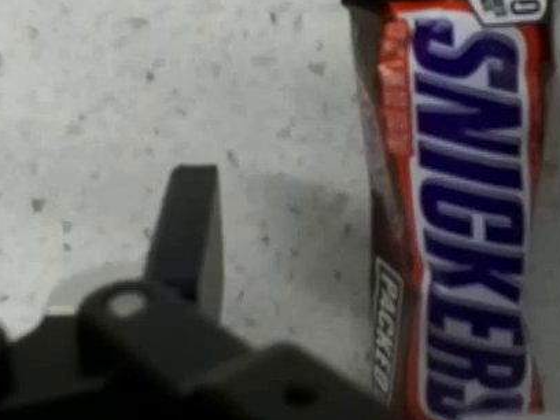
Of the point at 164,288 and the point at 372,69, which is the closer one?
the point at 164,288

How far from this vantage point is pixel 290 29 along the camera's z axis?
17.5 centimetres

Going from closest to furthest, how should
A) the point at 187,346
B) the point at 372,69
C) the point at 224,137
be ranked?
the point at 187,346, the point at 372,69, the point at 224,137

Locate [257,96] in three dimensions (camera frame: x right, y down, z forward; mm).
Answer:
(-4, -21, 180)

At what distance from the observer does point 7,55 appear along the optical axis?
0.178 metres

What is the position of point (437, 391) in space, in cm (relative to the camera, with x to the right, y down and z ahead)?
(2.7, 3.0, 17.4)

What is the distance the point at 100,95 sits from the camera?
0.592 ft

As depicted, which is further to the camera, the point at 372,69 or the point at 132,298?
the point at 372,69

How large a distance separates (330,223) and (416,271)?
28mm

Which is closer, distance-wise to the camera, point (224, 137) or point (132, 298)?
point (132, 298)

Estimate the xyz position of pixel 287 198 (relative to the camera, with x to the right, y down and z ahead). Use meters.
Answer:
(0.001, -0.002, 0.187)

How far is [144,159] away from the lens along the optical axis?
18.5cm

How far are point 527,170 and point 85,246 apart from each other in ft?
0.274

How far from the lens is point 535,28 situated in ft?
0.498

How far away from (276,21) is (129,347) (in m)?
0.085

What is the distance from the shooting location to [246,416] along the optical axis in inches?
3.56

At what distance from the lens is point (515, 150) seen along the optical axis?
15.7cm

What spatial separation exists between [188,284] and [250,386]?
31 mm

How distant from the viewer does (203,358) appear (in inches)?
4.08

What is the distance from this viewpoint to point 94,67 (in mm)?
178

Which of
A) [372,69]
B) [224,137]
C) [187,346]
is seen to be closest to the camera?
[187,346]

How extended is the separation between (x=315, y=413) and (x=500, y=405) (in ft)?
0.306

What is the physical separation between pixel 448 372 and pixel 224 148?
0.055 meters
